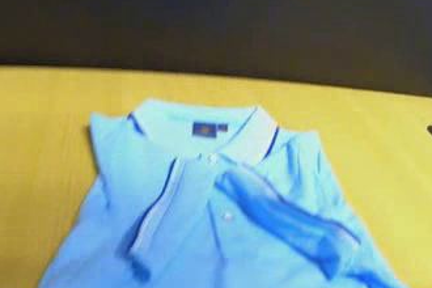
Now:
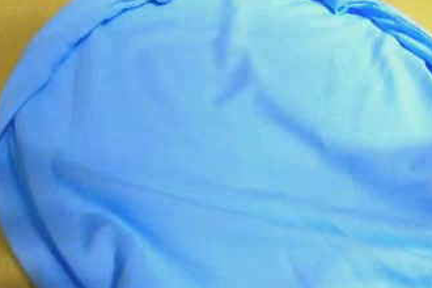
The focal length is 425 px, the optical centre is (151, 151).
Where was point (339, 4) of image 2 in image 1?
[336, 271]
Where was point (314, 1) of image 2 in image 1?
[310, 264]
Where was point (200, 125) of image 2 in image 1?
out of view
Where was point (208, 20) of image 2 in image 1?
out of view
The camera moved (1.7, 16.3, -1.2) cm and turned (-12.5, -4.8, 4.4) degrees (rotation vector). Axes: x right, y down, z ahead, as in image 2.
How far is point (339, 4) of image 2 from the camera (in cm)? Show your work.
Same point in image 1: (336, 271)
Lens distortion: too large to triangulate
Depth by eye ≈ 30.0 cm
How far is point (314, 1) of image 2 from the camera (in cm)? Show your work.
Same point in image 1: (310, 264)
Lens distortion: too large to triangulate
Depth by eye ≈ 31.4 cm
